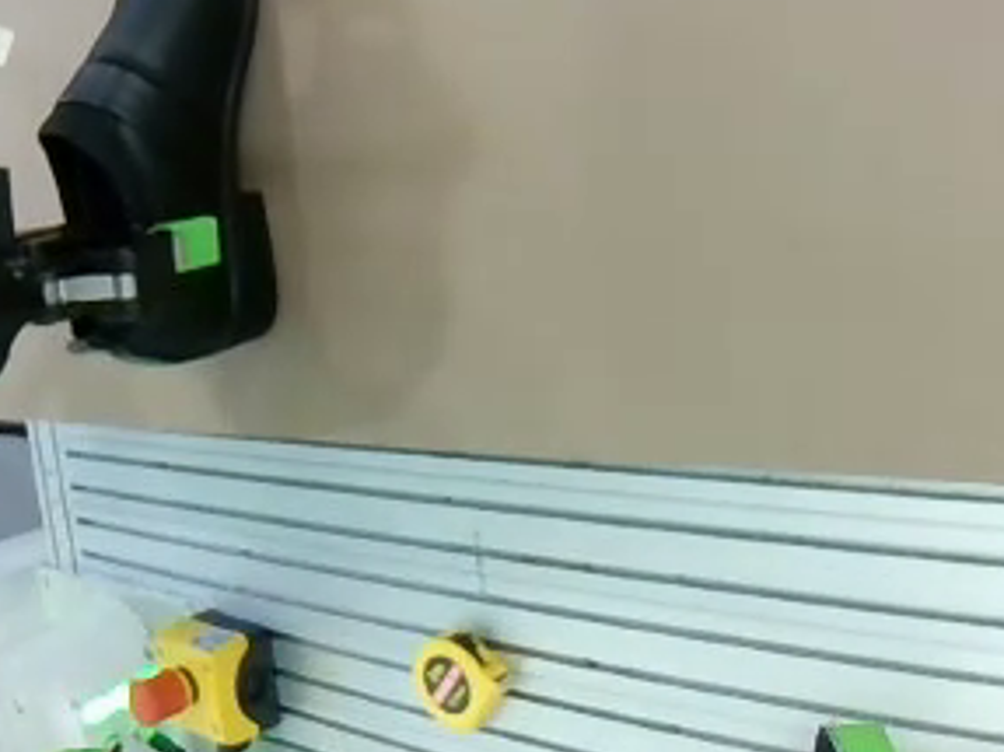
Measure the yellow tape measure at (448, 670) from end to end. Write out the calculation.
True size ≈ 6.0 cm
Opposite edges: (424, 646), (490, 712)
Apparent size = √((490 - 424)² + (712 - 646)²) = 93 px
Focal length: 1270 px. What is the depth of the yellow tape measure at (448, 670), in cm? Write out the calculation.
Depth = focal length · true size / apparent size = 1270 · 6.0 / 93 = 81.9 cm
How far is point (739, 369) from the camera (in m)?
0.467
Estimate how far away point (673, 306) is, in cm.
47.9
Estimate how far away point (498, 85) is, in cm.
51.1
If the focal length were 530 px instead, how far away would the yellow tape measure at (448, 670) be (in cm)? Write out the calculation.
Depth = focal length · true size / apparent size = 530 · 6.0 / 93 = 34.2 cm
